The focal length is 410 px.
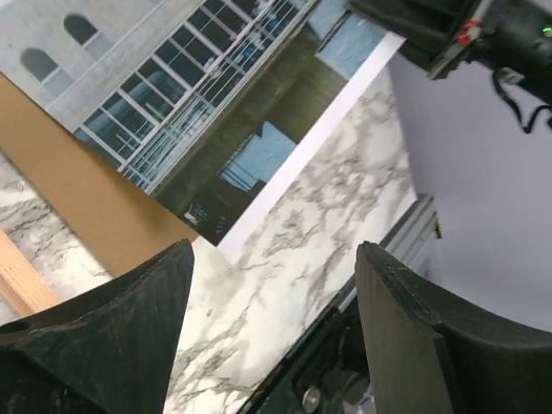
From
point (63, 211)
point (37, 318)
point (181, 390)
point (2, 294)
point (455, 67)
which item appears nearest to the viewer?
point (37, 318)

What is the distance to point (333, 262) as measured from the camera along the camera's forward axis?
50.7 centimetres

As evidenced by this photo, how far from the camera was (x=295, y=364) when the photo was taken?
1.501 ft

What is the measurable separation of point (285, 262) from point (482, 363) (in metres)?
0.390

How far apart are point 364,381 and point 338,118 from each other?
38.4cm

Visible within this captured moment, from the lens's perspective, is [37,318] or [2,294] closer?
[37,318]

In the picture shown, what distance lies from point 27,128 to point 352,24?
0.239 m

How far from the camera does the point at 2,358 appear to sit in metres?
0.053

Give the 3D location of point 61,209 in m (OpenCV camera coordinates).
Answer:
(-0.141, 0.002, 0.276)

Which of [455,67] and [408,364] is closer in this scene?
[408,364]

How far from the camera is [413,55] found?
32.7 centimetres

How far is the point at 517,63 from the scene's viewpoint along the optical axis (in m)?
0.305

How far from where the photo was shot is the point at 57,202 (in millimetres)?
274

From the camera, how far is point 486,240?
67.3cm

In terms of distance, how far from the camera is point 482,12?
11.22 inches

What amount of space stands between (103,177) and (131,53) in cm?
9.1

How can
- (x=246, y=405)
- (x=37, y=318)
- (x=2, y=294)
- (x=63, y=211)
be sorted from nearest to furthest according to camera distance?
1. (x=37, y=318)
2. (x=2, y=294)
3. (x=63, y=211)
4. (x=246, y=405)

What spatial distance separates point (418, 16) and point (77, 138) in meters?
0.264

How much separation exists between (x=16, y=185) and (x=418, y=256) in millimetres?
586

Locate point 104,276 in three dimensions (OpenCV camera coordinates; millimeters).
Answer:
(-124, 50, 302)

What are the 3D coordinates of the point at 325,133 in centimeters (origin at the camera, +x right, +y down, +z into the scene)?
(3.6, -5.3, 29.9)

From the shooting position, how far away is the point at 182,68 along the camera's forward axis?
0.301m

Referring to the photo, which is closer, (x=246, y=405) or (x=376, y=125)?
(x=246, y=405)
